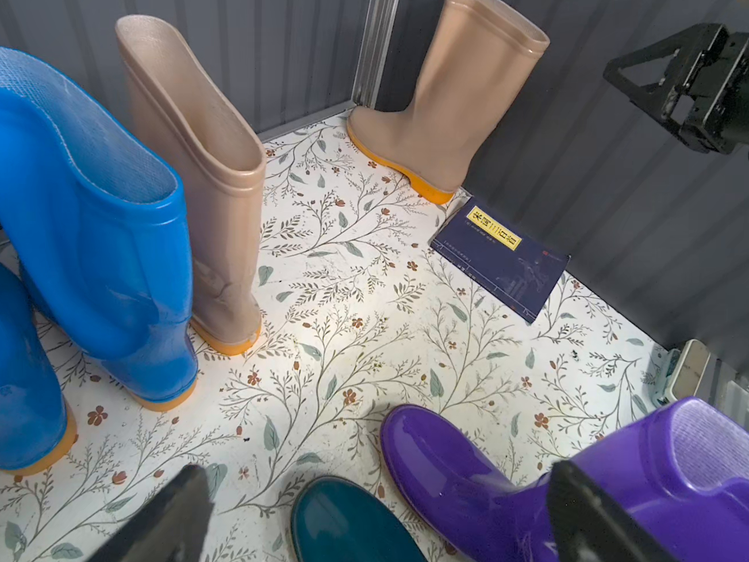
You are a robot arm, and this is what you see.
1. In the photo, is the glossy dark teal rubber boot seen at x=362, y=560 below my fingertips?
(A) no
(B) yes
B
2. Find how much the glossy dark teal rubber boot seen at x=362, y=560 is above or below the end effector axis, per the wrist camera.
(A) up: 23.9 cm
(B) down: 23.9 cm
B
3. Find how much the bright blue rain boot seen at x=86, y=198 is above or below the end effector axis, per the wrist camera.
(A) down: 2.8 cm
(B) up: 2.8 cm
B
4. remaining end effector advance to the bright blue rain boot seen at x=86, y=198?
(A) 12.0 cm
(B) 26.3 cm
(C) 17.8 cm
A
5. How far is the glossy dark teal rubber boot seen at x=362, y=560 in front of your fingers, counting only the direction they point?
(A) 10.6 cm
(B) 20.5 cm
A
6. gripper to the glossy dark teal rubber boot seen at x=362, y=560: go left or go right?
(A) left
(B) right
A
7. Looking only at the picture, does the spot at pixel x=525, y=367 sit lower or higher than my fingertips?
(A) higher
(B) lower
A
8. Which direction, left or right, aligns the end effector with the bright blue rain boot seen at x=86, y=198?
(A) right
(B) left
B
